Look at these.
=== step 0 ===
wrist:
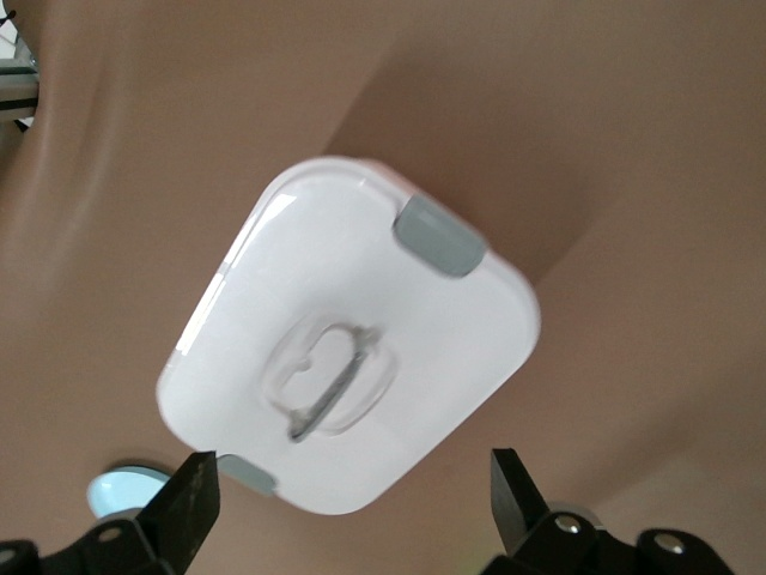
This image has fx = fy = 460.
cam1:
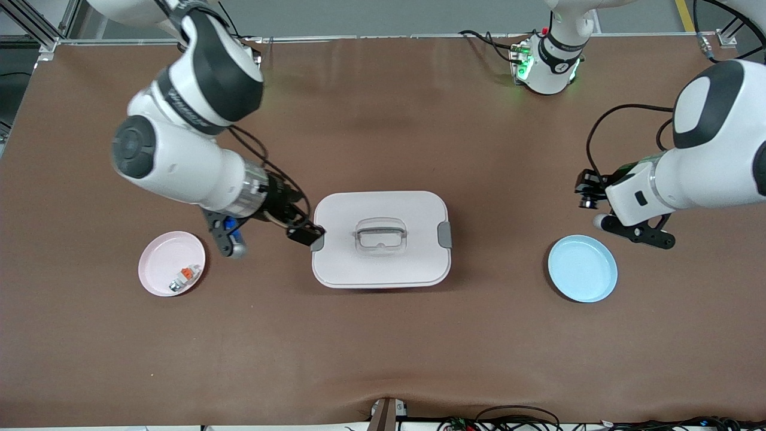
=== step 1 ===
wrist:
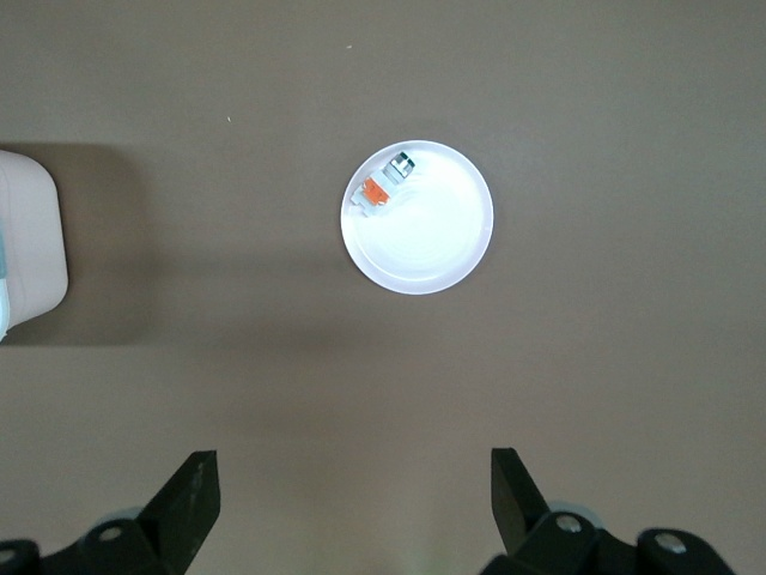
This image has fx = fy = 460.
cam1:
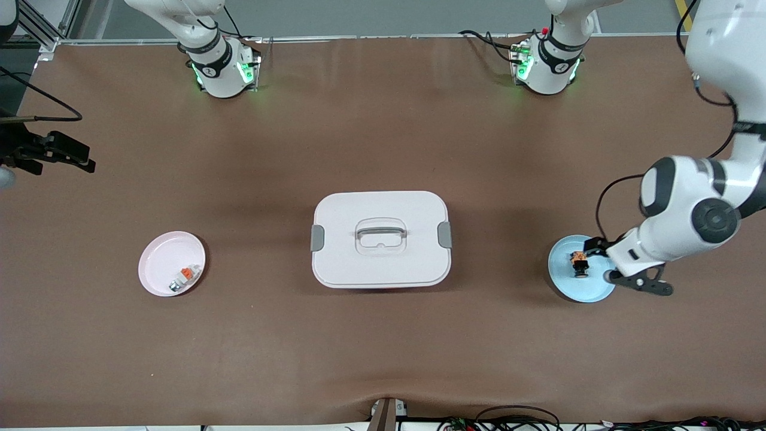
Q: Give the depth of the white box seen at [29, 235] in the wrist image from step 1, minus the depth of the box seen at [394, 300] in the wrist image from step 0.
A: 6.2 inches
